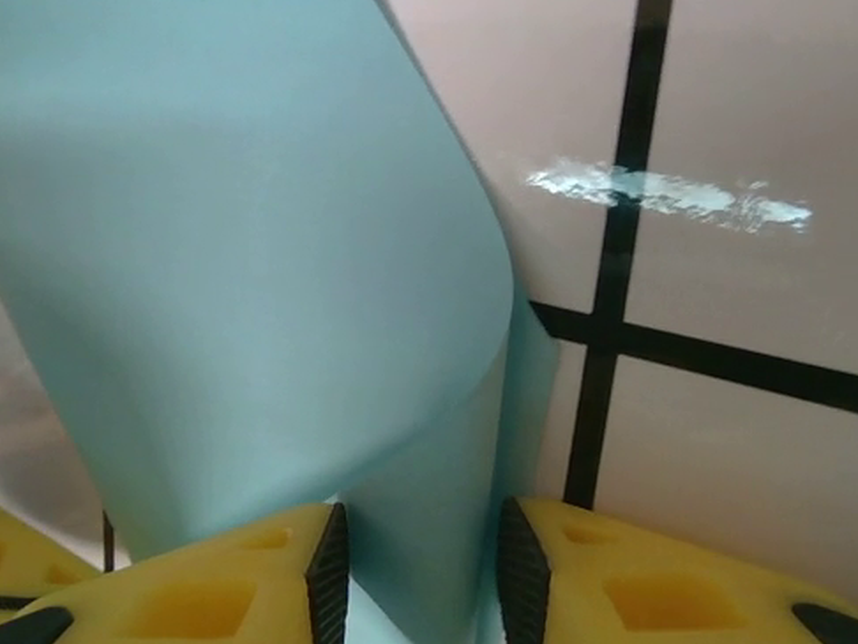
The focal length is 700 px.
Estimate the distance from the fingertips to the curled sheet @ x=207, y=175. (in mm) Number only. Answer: 65
